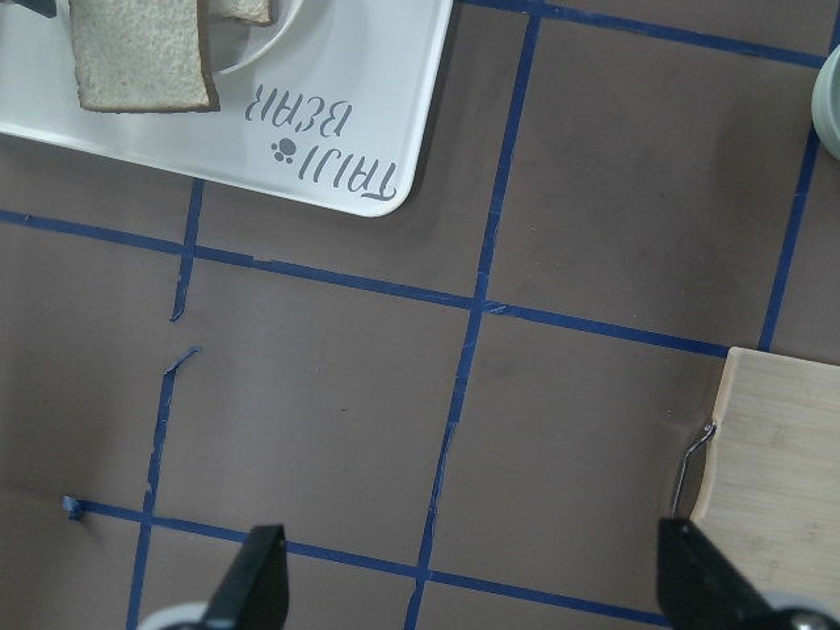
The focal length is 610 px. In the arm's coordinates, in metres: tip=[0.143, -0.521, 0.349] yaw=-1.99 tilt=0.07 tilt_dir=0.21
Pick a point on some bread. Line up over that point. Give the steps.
Bread: at (138, 49)
Going straight down, the gripper lands at: (455, 367)
Gap right in the image ≈ -0.232 m
Gap up in the image ≈ 0.248 m
Image right, in the arm's axes = (cos(yaw), sin(yaw)) = (cos(-1.99), sin(-1.99)) = (-0.407, -0.913)
Image up, in the arm's axes = (-sin(yaw), cos(yaw)) = (0.913, -0.407)
Move = gap right × image right + gap up × image up = -0.232 × (-0.407, -0.913) + 0.248 × (0.913, -0.407) = (0.321, 0.111) m
New position = tip + move = (0.143, -0.521) + (0.321, 0.111) = (0.464, -0.410) m
Distance to move = √(0.321² + 0.111²) = 0.340 m
Already lined up (within 0.02 m)? 0.340 ≥ 0.02, so no
